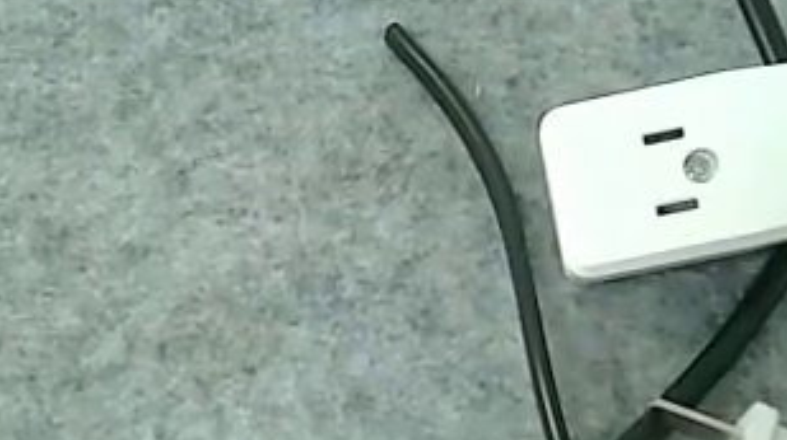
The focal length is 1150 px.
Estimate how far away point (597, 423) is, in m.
0.198
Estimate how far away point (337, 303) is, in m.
0.214
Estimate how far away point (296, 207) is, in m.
0.224
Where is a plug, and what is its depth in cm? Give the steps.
Location: (732, 161)
Opposite edges: (704, 78), (740, 252)
Apparent size = √((740 - 704)² + (252 - 78)²) = 178 px
Real size ≈ 3.0 cm
Distance from the camera = focal length × real size / apparent size = 1150 × 3.0 / 178 = 19.4 cm
